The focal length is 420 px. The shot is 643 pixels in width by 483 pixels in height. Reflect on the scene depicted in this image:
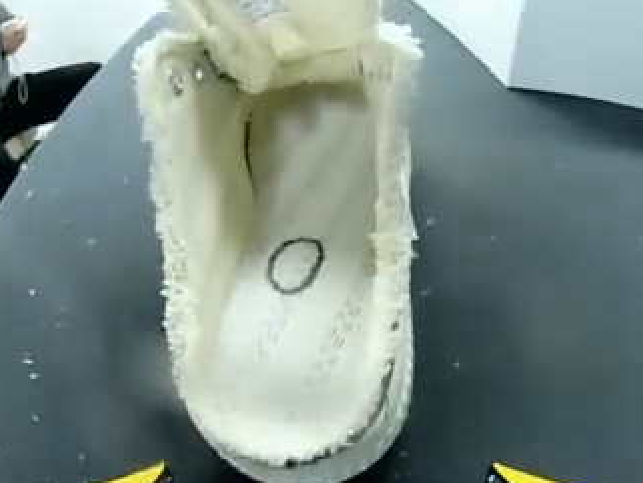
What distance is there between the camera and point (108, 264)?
0.650 ft

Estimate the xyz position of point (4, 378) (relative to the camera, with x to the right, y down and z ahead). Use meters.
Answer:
(-0.156, 0.057, 0.156)

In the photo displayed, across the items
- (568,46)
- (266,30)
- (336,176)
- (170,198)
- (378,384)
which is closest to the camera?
(378,384)

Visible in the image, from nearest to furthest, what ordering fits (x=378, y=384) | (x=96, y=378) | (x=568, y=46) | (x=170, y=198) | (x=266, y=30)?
1. (x=378, y=384)
2. (x=170, y=198)
3. (x=96, y=378)
4. (x=266, y=30)
5. (x=568, y=46)

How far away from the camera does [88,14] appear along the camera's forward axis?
1297 mm

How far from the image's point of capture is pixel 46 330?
17.3 cm

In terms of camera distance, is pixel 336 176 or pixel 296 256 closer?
pixel 296 256

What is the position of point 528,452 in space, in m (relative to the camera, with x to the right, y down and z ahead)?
(0.077, 0.074, 0.127)

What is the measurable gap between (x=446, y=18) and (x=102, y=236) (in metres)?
0.409

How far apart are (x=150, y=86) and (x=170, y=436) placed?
124 mm

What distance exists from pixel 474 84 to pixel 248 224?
0.237 metres

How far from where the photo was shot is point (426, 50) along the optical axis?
36.7 centimetres

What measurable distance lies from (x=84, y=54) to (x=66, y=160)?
5.149ft

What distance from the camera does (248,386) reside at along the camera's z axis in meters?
0.140

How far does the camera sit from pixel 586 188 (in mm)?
229

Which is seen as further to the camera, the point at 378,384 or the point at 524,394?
the point at 524,394

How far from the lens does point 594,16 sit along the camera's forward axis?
0.263 m

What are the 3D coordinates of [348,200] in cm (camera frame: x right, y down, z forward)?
(1.3, -2.0, 20.5)

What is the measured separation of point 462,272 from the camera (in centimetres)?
18.4

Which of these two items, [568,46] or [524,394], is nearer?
[524,394]

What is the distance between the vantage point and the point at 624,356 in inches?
5.92

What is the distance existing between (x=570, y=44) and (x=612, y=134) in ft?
0.275

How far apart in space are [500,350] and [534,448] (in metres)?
0.043
